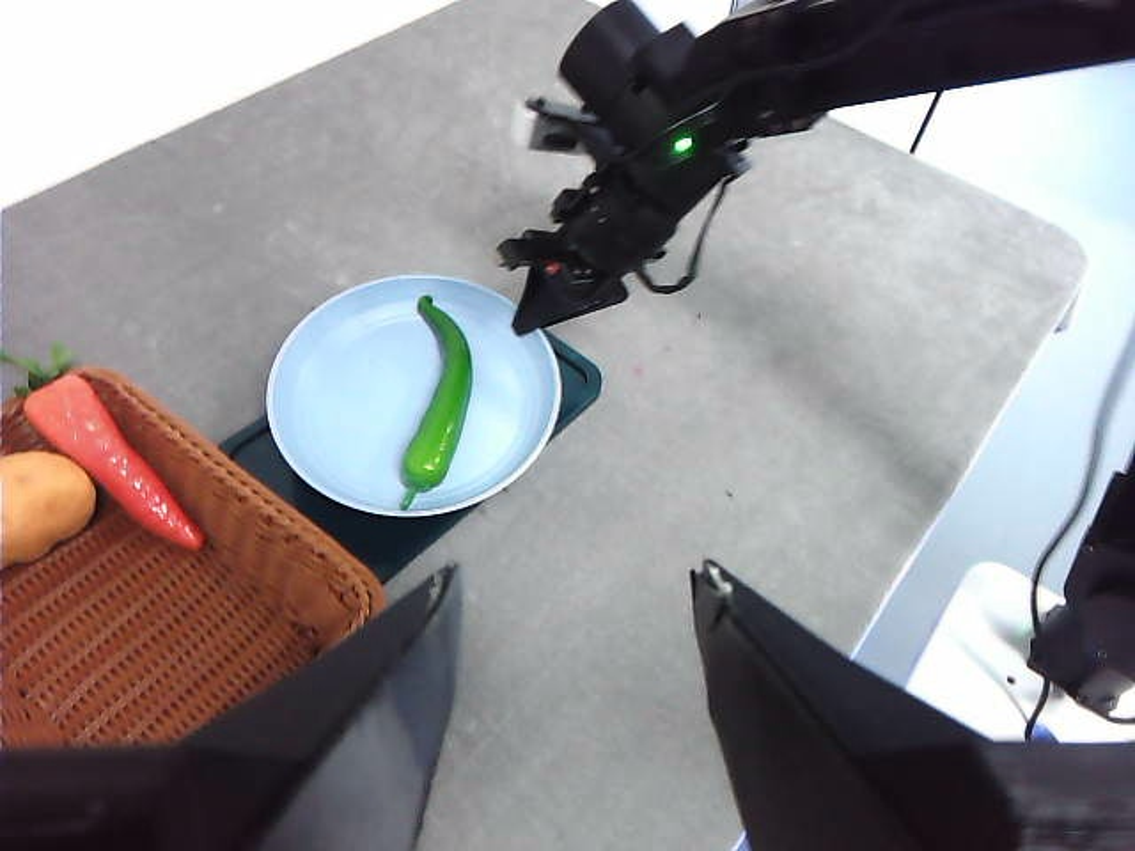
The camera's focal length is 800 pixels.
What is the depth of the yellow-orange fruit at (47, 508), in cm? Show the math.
Physical span: about 6.1 cm
Edges: (47, 451), (47, 552)
Apparent span = 552 - 451 = 101 px
Distance from the camera = focal length * physical span / apparent span = 800 * 6.1 / 101 = 48.3 cm
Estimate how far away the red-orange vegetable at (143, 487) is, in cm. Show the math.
Physical span: about 13.8 cm
Edges: (42, 386), (200, 544)
Apparent span = sqrt((200 - 42)^2 + (544 - 386)^2) = 223 px
Distance from the camera = focal length * physical span / apparent span = 800 * 13.8 / 223 = 49.5 cm
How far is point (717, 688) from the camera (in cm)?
11.7
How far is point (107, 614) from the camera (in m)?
0.487
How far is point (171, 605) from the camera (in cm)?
49.4
